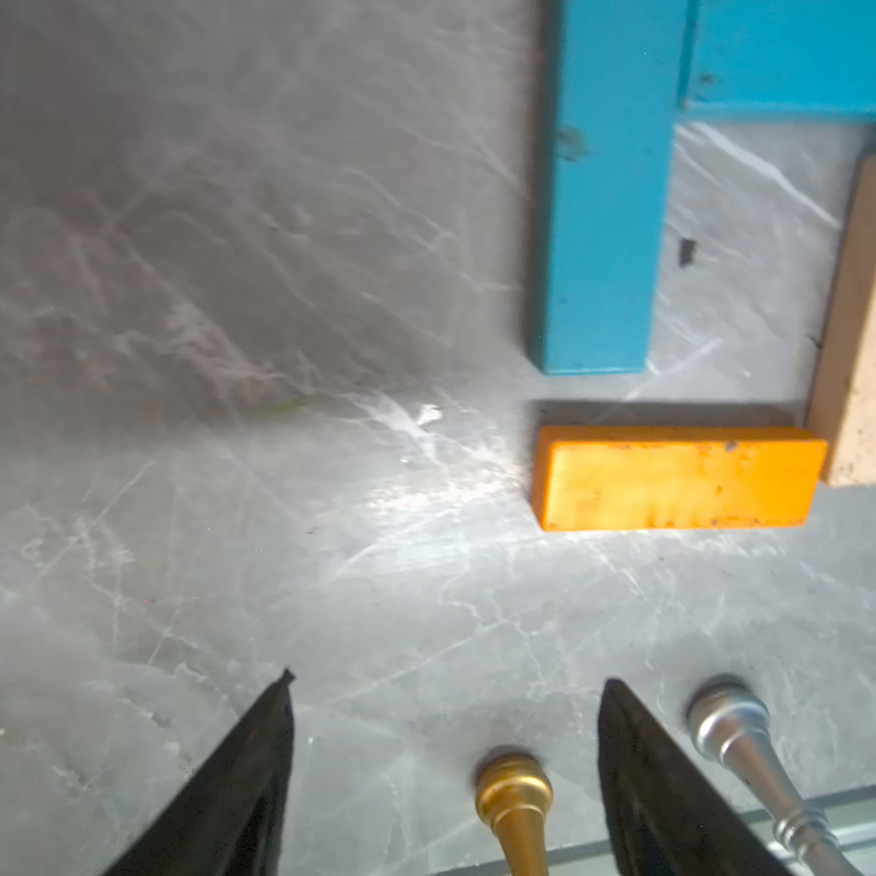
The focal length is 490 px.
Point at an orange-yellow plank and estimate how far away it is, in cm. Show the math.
Position in the image: (613, 476)
Endpoints: (535, 478), (817, 478)
Size in the image = 817 - 535 = 282 px
Actual size ≈ 9.0 cm
Depth = focal length × actual size / size in the image = 490 × 9.0 / 282 = 15.6 cm
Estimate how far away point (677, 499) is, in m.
0.151
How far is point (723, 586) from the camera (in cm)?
18.0
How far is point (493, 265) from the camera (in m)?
0.136
